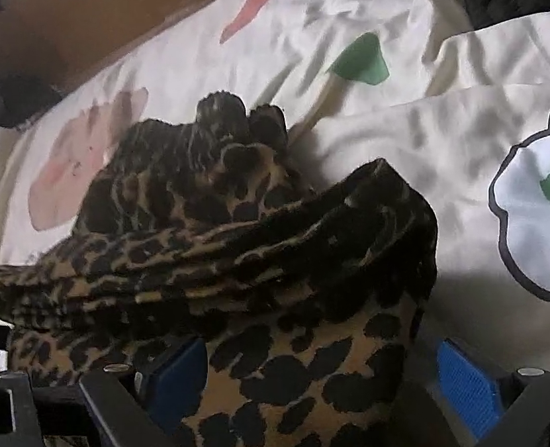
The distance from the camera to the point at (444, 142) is 23cm.
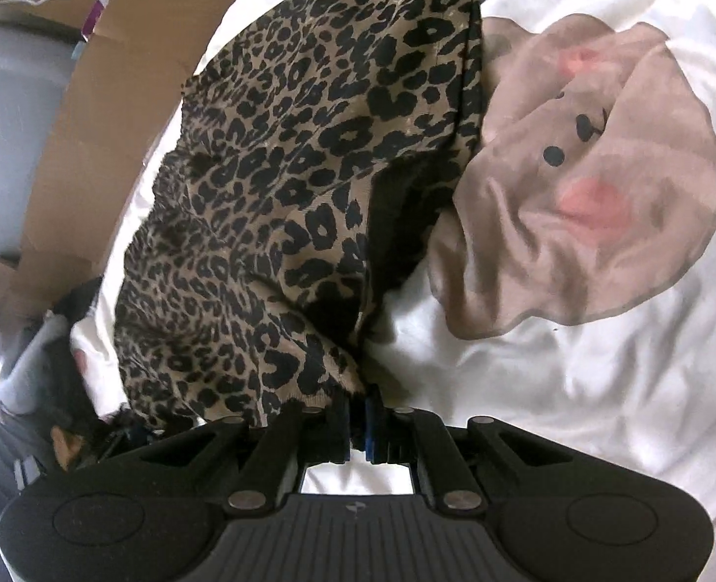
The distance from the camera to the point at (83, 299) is 64cm.
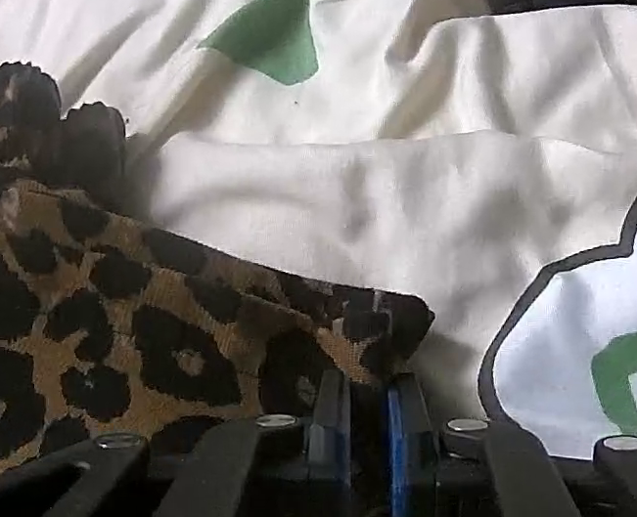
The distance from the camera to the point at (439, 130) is 20cm.
